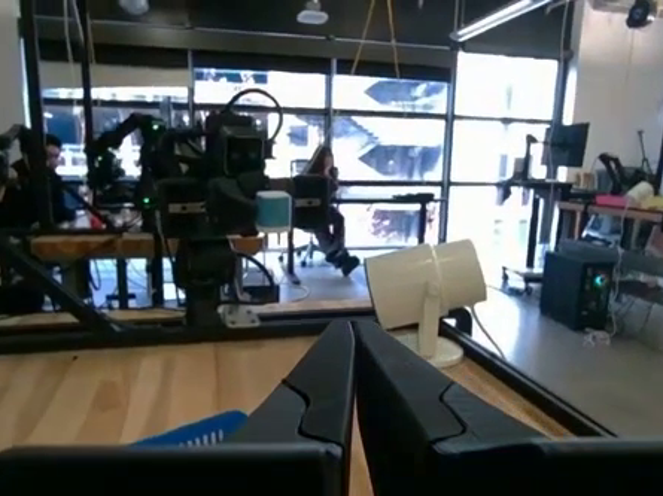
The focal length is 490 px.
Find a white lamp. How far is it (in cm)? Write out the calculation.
Position in the image: (426, 277)
Edges: (416, 246), (446, 365)
Span in the image = sqrt((446 - 416)**2 + (365 - 246)**2) = 123 px
Real span ~ 16.7 cm
Depth = focal length * real span / span in the image = 490 * 16.7 / 123 = 66.5 cm
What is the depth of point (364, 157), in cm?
438.7
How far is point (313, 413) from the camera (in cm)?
6.5
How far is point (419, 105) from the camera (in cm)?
438.6
